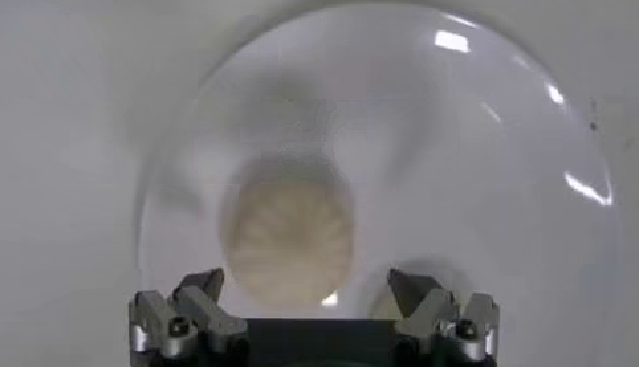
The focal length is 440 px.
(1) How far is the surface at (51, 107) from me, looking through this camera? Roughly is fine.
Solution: 26cm
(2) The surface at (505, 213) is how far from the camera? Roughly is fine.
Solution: 31cm
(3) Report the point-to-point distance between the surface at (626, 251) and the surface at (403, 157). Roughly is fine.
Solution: 18cm
